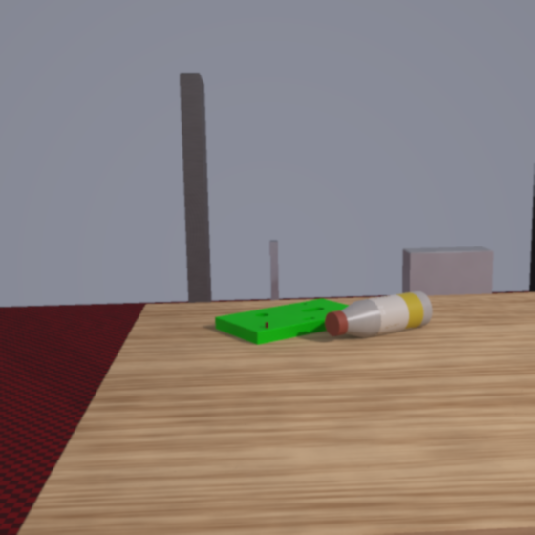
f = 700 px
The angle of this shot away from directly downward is 80 degrees.
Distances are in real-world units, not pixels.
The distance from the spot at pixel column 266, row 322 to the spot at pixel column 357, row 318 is 11 centimetres.
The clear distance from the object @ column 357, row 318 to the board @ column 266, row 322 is 3 centimetres.
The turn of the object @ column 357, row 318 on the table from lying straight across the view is 31 degrees.
